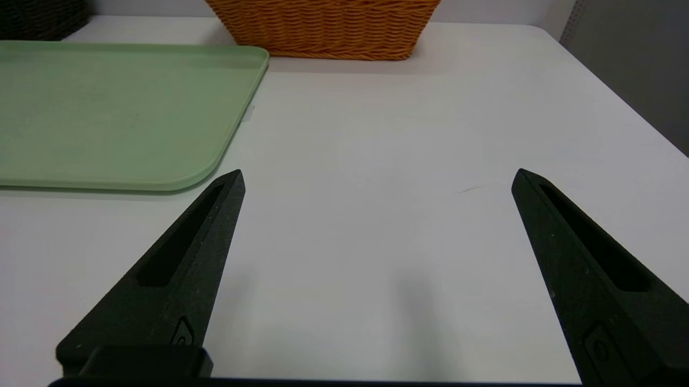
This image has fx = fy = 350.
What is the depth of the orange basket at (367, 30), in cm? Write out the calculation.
Real span ~ 23.9 cm
Edges: (227, 30), (422, 30)
Apparent span = 422 - 227 = 195 px
Distance from the camera = focal length * real span / apparent span = 350 * 23.9 / 195 = 42.9 cm
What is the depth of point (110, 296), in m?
0.068
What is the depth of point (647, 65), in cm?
63.6
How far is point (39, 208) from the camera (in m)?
0.250
